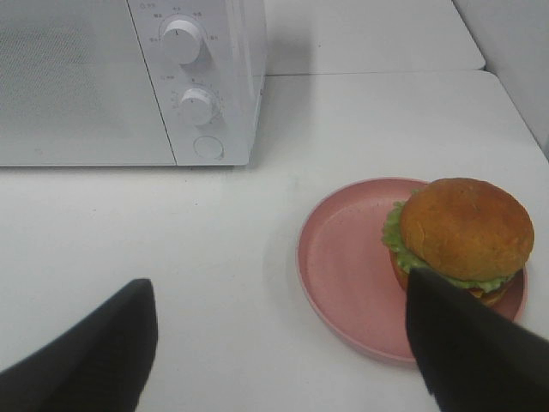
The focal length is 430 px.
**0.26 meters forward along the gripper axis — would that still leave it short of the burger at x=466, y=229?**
no

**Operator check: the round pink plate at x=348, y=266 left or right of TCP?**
right

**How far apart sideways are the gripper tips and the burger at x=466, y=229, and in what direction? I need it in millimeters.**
148 right

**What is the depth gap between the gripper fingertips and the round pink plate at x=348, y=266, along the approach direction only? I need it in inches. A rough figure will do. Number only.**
11

